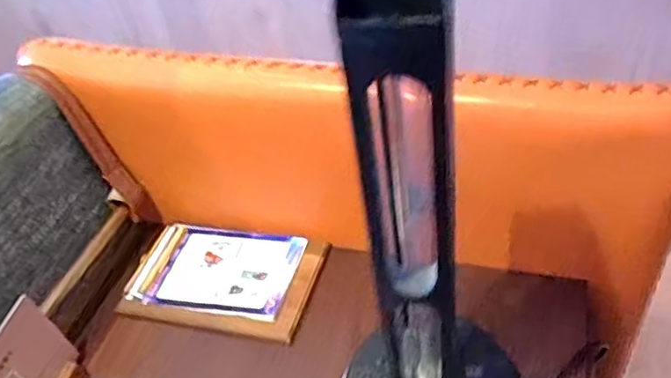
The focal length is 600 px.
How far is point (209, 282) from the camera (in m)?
0.592
